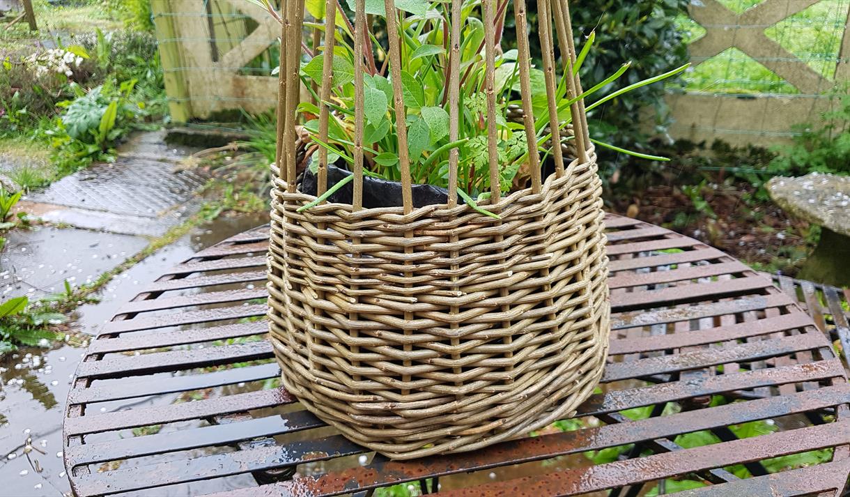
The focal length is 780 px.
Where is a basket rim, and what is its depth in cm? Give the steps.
Position in the image: (435, 207)
Endpoints: (272, 196), (596, 161)
Size in pixels = sqrt((596 - 272)^2 + (196 - 161)^2) = 326 px
Actual size ≈ 27.2 cm
Depth = focal length * actual size / size in pixels = 780 * 27.2 / 326 = 65.1 cm
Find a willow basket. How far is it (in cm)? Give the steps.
Position in the image: (442, 316)
Endpoints: (271, 331), (605, 297)
Size in pixels = sqrt((605 - 271)^2 + (331 - 297)^2) = 336 px
Actual size ≈ 28.8 cm
Depth = focal length * actual size / size in pixels = 780 * 28.8 / 336 = 66.9 cm
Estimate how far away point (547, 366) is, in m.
0.70
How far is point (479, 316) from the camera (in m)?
0.65
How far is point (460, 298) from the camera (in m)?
0.64
